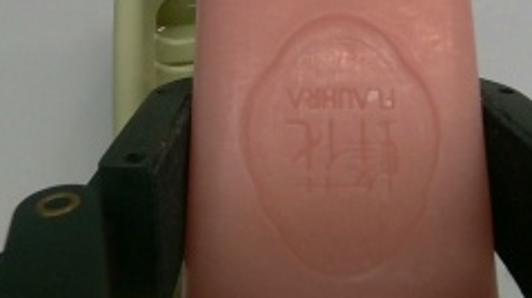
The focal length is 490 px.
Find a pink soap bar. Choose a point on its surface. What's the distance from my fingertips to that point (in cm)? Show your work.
Where the fingertips would meet: at (319, 116), depth ≈ 11.4 cm
Pink soap bar: at (341, 252), depth ≈ 7.6 cm
Ahead = object depth − fingertip depth = 7.6 − 11.4 = -3.8 cm
Right of the fingertips ≈ 0.0 cm
Down from the fingertips ≈ 1.9 cm
Straight-line distance = √(ahead² + right² + down²) = √((-3.8)² + 0.0² + 1.9²) = 4.2 cm
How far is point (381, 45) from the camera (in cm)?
8.2
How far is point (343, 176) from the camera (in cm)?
7.8
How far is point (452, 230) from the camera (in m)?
0.078
